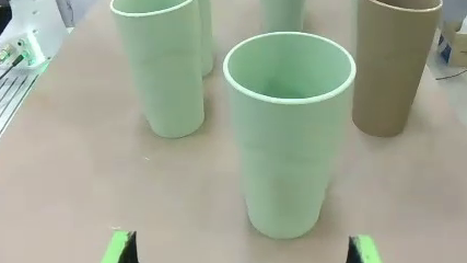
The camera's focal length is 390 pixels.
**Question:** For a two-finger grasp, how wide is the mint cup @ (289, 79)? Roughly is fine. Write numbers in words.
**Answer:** eight centimetres

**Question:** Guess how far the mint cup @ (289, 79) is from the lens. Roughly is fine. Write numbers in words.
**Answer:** thirty-one centimetres

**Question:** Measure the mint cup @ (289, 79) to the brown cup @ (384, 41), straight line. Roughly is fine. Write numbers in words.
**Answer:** eleven centimetres

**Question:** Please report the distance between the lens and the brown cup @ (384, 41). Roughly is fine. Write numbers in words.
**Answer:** thirty-four centimetres

